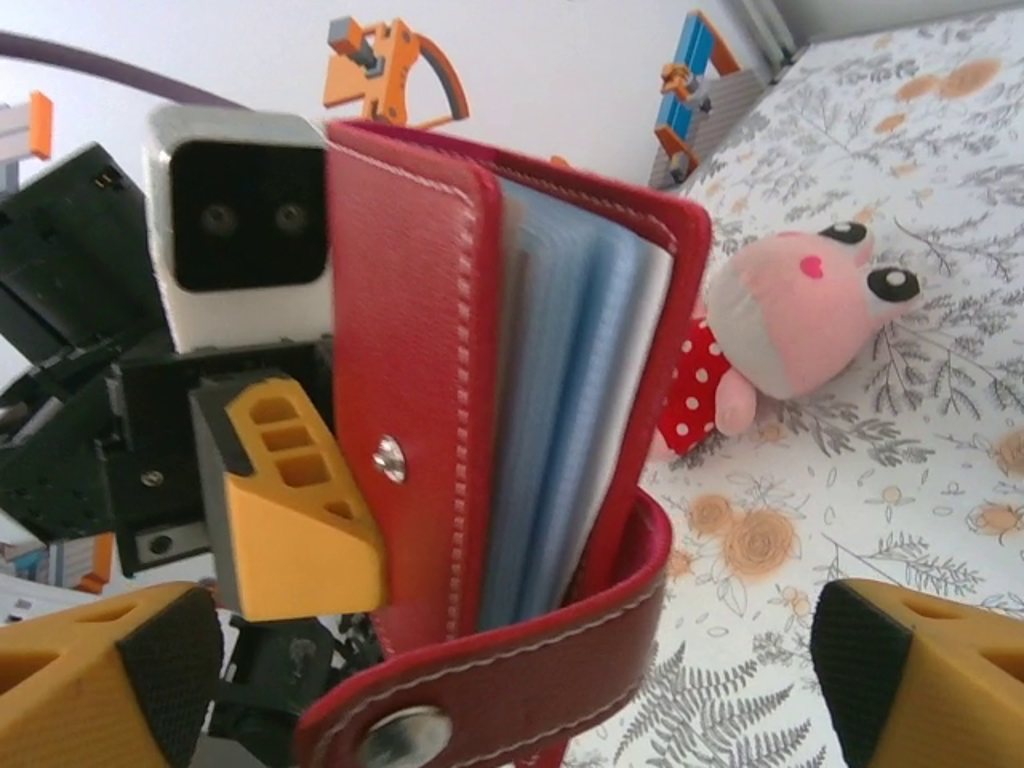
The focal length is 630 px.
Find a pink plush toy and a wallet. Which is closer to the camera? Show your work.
Pink plush toy: at (797, 300), depth ≈ 36.6 cm
Wallet: at (456, 696), depth ≈ 7.9 cm
Depths: 7.9 < 36.6
Closer: wallet
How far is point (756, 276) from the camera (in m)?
0.383
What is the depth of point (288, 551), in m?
0.130
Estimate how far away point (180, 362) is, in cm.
16.3
